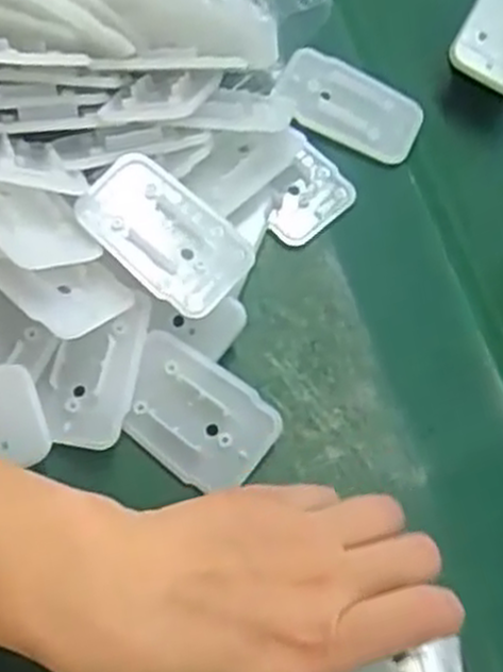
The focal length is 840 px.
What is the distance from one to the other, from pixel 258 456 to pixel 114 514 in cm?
8.9

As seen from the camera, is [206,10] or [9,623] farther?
[206,10]

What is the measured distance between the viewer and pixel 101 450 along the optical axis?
12.93 inches

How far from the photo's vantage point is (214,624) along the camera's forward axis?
0.788 feet

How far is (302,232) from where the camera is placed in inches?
15.11

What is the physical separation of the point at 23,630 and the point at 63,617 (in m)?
0.01

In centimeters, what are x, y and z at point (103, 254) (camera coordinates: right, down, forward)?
(-6.0, -3.2, 34.1)

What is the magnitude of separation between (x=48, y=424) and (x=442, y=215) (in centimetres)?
20.9

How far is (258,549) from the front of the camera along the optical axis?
0.26m

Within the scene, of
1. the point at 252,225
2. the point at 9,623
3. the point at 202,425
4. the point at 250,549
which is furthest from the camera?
the point at 252,225

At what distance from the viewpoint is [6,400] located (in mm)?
325

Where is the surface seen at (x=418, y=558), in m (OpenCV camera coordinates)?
(0.056, 0.074, 0.275)

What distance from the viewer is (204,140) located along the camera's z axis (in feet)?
1.22

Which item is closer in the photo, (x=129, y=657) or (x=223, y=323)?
(x=129, y=657)

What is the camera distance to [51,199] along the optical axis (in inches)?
13.40

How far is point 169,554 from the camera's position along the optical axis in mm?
249

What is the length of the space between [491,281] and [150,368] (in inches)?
6.52

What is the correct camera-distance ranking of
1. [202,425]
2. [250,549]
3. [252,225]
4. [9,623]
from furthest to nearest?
[252,225]
[202,425]
[250,549]
[9,623]

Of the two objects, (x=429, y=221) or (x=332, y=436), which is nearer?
(x=332, y=436)

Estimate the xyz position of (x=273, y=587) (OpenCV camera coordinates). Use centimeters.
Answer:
(0.7, 7.8, 25.1)

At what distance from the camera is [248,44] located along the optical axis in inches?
14.58

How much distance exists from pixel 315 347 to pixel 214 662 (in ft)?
0.52

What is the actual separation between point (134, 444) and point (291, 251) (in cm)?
11.4
